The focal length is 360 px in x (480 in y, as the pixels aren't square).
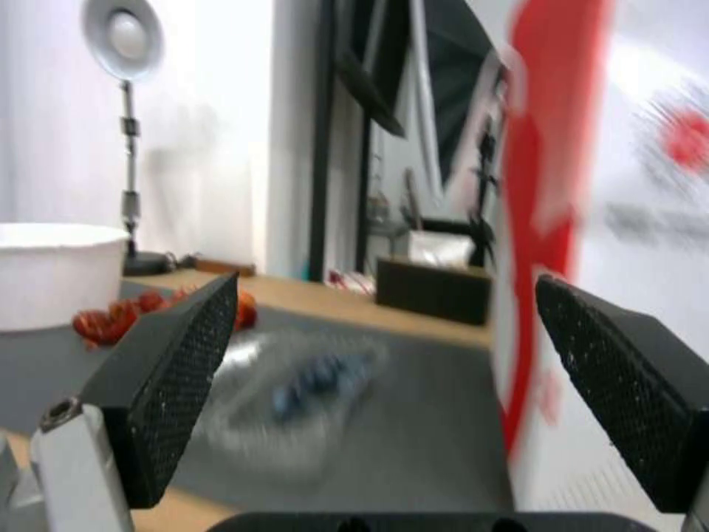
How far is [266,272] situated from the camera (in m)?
0.945

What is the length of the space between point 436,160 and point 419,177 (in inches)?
58.28

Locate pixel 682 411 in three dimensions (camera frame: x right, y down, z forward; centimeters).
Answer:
(6.2, 2.1, 6.7)

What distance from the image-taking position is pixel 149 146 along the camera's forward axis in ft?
3.205

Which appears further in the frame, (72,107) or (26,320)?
(72,107)

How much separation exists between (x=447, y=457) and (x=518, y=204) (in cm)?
16.7

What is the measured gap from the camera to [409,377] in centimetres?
44.1

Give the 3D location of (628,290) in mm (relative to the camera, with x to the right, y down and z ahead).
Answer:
(146, 9, 191)

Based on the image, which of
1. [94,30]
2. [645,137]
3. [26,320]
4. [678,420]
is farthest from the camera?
[94,30]

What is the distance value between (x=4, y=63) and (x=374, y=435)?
4.655 feet

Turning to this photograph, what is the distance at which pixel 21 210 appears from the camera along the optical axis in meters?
1.102

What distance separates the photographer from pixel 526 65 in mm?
275

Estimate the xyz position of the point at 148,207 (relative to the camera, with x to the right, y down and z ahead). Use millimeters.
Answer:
(-582, -123, 996)

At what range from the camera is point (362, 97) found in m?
1.198

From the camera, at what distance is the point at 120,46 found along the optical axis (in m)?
0.651

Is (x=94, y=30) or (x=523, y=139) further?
(x=94, y=30)

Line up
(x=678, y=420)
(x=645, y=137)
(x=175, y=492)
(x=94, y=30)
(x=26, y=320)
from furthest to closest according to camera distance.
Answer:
1. (x=94, y=30)
2. (x=26, y=320)
3. (x=175, y=492)
4. (x=645, y=137)
5. (x=678, y=420)

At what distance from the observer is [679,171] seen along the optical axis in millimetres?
180

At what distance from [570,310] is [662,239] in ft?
0.430

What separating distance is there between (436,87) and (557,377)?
123.0 centimetres

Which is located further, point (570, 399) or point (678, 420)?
point (570, 399)

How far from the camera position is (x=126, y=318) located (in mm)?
445

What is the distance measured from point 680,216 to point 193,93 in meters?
1.005
